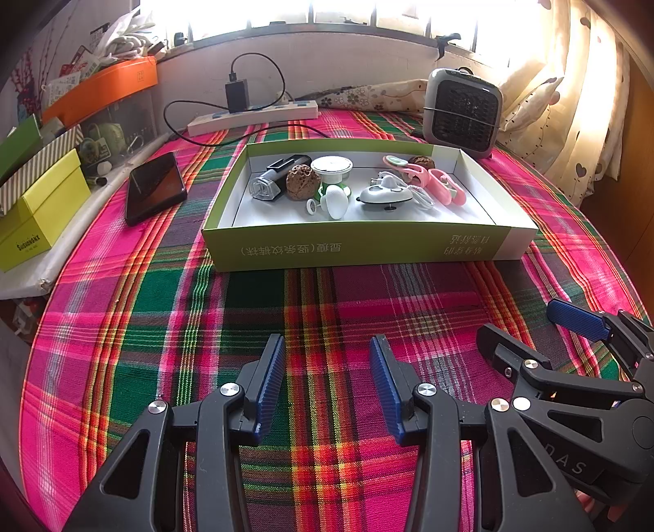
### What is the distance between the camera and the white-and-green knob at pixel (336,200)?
About 177 mm from the camera.

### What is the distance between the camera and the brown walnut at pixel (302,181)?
About 192 mm from the camera.

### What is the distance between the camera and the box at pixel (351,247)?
About 148 mm from the camera.

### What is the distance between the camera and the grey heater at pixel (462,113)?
About 265 mm from the camera.

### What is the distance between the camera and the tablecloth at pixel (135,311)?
About 138 mm from the camera.

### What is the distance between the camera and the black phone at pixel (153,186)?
About 230 mm from the camera.

